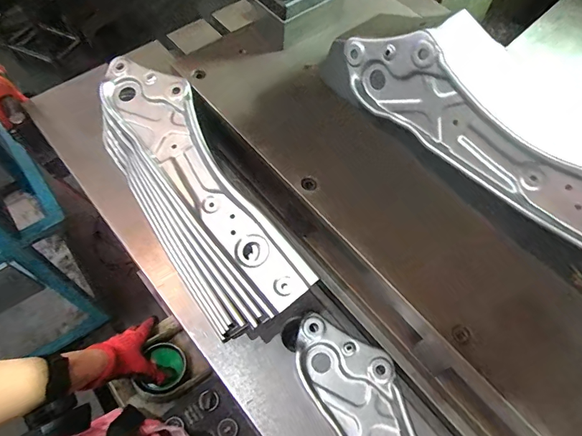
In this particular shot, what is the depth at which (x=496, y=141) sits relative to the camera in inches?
17.72

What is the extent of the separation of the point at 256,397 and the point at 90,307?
108.7 cm

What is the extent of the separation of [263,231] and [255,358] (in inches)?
6.81

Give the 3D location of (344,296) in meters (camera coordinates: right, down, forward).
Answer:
(0.076, 0.112, 0.587)

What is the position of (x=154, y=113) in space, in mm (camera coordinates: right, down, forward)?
(-193, -148, 581)

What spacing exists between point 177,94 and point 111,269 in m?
1.239

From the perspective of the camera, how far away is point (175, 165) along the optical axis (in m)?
0.559

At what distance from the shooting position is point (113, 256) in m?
1.623

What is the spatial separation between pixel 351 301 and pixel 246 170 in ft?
0.794

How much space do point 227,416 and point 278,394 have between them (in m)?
0.157

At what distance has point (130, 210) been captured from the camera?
1.011 metres

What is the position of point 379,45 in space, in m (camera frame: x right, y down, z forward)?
(0.110, -0.213, 0.507)

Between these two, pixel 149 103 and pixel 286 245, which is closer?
pixel 286 245

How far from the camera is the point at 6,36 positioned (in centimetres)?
213.8

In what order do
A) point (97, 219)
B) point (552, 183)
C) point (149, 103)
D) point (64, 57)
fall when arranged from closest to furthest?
1. point (552, 183)
2. point (149, 103)
3. point (97, 219)
4. point (64, 57)

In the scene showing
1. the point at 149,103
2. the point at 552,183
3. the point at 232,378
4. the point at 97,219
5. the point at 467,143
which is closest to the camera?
the point at 552,183

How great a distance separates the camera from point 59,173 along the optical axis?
31.94 inches

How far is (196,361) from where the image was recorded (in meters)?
0.674

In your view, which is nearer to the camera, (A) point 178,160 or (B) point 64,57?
(A) point 178,160

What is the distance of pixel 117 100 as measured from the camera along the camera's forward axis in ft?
1.976

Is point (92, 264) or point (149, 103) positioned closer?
point (149, 103)

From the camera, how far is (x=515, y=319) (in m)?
0.453

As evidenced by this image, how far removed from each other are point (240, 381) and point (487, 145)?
41.6 cm
